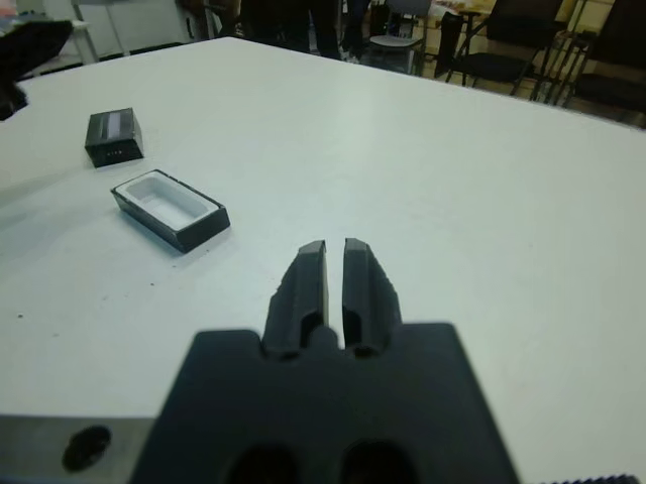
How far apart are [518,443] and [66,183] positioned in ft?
1.515

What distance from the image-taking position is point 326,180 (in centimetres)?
33.5

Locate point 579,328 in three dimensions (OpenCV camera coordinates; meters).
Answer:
(0.171, 0.048, 0.206)

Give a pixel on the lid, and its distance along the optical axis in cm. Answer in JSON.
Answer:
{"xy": [114, 136], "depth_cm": 34.6}

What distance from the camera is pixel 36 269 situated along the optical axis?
234 millimetres

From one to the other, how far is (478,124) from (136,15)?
3805 millimetres

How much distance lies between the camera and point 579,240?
268 millimetres

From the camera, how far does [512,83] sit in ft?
5.962

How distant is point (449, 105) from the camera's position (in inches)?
19.72

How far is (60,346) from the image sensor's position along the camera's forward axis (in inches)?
7.46

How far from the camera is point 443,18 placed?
1937 millimetres

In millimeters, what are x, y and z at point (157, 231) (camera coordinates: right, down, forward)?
(-150, -23, 256)

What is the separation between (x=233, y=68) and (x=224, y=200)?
50.0cm

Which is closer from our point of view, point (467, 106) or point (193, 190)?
point (193, 190)

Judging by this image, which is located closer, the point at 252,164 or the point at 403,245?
the point at 403,245

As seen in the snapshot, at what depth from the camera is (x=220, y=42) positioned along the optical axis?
2.710ft

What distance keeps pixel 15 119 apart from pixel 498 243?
70.5cm

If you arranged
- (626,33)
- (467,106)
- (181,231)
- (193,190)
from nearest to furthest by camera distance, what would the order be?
(181,231)
(193,190)
(467,106)
(626,33)
